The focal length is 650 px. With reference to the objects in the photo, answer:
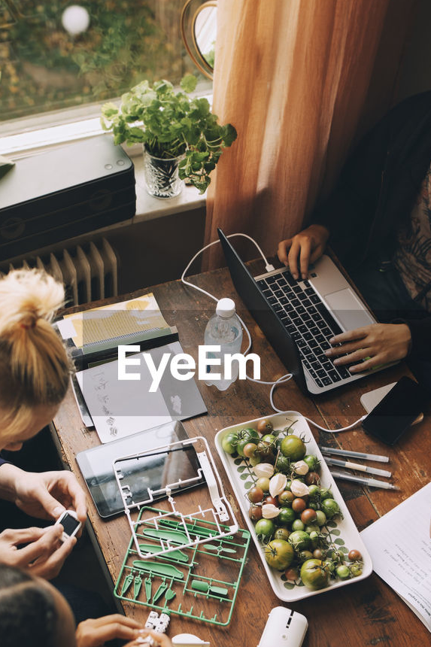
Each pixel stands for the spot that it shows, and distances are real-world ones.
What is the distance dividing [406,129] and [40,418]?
1.14 metres

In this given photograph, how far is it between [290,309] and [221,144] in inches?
15.9

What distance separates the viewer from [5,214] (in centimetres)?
143

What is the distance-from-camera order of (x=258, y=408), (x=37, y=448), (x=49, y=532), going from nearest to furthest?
(x=49, y=532) < (x=258, y=408) < (x=37, y=448)

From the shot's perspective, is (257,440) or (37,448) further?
(37,448)

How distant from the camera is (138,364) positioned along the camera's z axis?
4.50 feet

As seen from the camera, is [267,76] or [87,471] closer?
[87,471]

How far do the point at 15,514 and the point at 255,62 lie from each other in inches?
48.9

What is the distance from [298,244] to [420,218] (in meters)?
0.34

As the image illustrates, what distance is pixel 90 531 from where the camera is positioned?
46.6 inches

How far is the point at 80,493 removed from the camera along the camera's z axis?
1.17 m

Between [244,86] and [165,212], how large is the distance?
1.32ft

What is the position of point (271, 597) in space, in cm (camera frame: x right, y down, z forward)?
(10, 47, 110)

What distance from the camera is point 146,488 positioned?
1.20m

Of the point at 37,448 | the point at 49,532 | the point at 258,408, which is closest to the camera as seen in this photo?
the point at 49,532

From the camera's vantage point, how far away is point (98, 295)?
1.88m

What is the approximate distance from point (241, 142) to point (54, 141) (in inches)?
21.6

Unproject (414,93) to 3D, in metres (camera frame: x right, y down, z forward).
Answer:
(0.55, -0.63, 1.87)

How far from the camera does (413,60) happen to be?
6.00 ft

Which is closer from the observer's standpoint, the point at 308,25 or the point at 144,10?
the point at 308,25

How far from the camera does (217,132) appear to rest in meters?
1.47

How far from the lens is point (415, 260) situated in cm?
171

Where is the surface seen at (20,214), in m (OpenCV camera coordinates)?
(-0.44, -0.24, 1.45)
